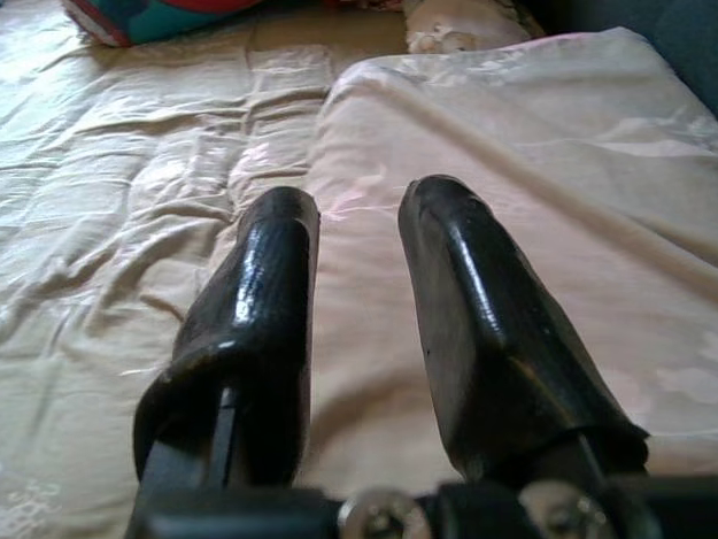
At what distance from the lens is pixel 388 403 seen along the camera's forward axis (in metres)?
0.26

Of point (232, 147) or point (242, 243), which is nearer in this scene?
point (242, 243)

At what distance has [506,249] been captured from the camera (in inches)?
2.79

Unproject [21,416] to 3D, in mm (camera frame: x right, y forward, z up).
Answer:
(-307, 417, -134)

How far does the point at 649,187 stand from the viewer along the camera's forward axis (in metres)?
0.35

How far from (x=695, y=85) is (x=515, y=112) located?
0.556ft

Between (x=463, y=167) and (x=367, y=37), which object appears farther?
(x=367, y=37)

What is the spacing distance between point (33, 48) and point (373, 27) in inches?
28.11

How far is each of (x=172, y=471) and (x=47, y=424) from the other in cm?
43.9

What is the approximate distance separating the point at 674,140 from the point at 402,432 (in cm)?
33.0

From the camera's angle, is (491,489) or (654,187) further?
(654,187)

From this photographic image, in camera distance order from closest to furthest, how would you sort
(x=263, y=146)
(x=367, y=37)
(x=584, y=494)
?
(x=584, y=494) → (x=263, y=146) → (x=367, y=37)

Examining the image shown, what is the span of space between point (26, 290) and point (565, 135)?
22.97 inches

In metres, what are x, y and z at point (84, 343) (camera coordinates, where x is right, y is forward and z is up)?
(-0.278, 0.464, -0.074)

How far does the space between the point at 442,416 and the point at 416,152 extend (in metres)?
0.36

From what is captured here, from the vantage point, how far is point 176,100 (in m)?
0.77

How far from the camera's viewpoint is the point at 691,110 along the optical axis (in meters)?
0.40

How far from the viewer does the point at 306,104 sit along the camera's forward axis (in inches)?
28.13

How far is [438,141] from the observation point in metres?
0.41

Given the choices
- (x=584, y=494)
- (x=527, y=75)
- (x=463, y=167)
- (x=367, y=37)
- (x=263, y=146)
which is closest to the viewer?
(x=584, y=494)

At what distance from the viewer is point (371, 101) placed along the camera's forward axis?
480 millimetres

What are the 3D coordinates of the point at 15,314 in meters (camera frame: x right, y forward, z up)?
(-0.371, 0.494, -0.048)

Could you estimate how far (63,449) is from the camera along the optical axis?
1.285ft
